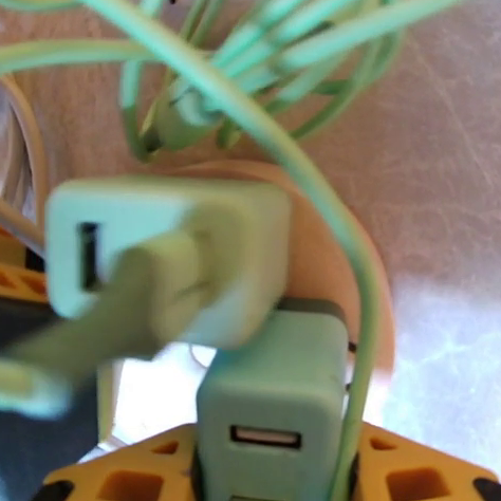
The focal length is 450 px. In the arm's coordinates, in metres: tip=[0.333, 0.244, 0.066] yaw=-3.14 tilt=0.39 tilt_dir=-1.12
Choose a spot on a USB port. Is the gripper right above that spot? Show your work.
USB port: at (239, 433)
Spot straight below the gripper: (279, 424)
Error right in the picture ~ -0.004 m
Error up in the picture ~ 0.013 m (measured in the arm's xy plane; from this camera angle, the point appears below the landing spot)
Picture right, in the arm's axes = (cos(yaw), sin(yaw)) = (cos(-3.14), sin(-3.14)) = (-1.000, -0.002)
Picture up, in the arm's axes = (-sin(yaw), cos(yaw)) = (0.002, -1.000)
Move = error right * picture right + error up * picture up = -0.004 * (-1.000, -0.002) + 0.013 * (0.002, -1.000) = (0.004, -0.013) m
Target = tip + move = (0.333, 0.244) + (0.004, -0.013) = (0.337, 0.231) m
Length of the move = sqrt(0.004**2 + (-0.013)**2) = 0.014 m
Lined up (within 0.02 m)? 0.014 < 0.02, so yes
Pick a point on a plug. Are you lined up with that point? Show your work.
Plug: at (236, 222)
Spot straight below the gripper: (279, 424)
Error right in the picture ~ -0.005 m
Error up in the picture ~ 0.048 m
Picture right, in the arm's axes = (cos(yaw), sin(yaw)) = (cos(-3.14), sin(-3.14)) = (-1.000, -0.002)
Picture up, in the arm's axes = (-sin(yaw), cos(yaw)) = (0.002, -1.000)
Move = error right * picture right + error up * picture up = -0.005 * (-1.000, -0.002) + 0.048 * (0.002, -1.000) = (0.005, -0.048) m
Target = tip + move = (0.333, 0.244) + (0.005, -0.048) = (0.338, 0.196) m
Length of the move = sqrt(0.005**2 + (-0.048)**2) = 0.048 m
Lined up (within 0.02 m)? 0.048 >= 0.02, so no
